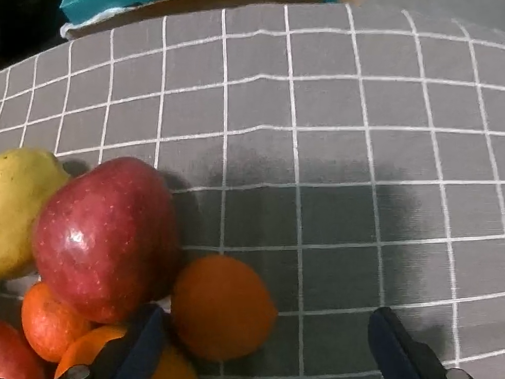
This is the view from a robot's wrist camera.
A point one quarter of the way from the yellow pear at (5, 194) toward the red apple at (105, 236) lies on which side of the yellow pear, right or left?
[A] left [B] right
B

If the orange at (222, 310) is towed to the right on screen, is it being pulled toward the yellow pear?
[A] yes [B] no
B

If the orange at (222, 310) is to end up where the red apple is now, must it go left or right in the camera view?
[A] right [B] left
B

